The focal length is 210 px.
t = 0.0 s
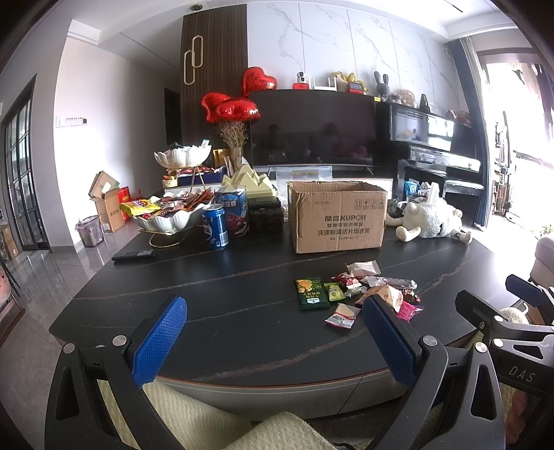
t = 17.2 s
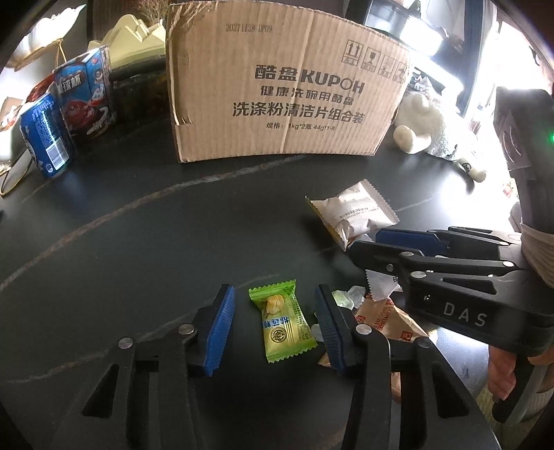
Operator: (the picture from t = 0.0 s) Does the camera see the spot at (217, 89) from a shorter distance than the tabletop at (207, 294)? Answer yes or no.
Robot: no
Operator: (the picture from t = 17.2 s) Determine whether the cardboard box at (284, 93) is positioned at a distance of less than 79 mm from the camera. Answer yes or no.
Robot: no
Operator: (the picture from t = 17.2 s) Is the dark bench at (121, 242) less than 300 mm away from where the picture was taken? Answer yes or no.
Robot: yes
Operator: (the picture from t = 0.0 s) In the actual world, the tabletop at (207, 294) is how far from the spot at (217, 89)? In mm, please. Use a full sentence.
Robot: The direct distance between the tabletop at (207, 294) and the spot at (217, 89) works out to 1919 mm.
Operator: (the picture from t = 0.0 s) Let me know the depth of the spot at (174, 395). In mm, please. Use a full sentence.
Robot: From where the picture was taken, the spot at (174, 395) is about 206 mm away.
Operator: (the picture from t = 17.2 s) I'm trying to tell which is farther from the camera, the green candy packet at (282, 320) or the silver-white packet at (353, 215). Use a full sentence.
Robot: Of the green candy packet at (282, 320) and the silver-white packet at (353, 215), the one with the larger depth is the silver-white packet.
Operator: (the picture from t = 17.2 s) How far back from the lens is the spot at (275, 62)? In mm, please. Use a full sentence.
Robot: The distance from the camera to the spot at (275, 62) is 122 mm.
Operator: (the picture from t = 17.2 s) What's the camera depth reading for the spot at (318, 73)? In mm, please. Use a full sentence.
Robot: The depth of the spot at (318, 73) is 136 mm.
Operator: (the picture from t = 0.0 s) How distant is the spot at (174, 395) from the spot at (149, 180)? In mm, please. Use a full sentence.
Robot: Between the spot at (149, 180) and the spot at (174, 395), the distance is 3449 mm.
